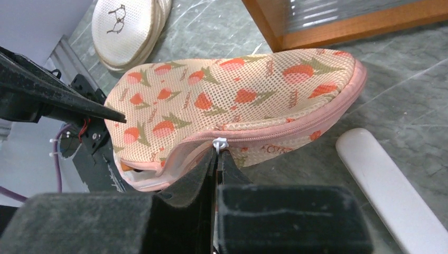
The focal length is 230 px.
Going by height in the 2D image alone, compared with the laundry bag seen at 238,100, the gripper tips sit lower.
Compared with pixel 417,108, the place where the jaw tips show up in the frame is lower.
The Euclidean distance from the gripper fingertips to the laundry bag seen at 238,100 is 7 centimetres.
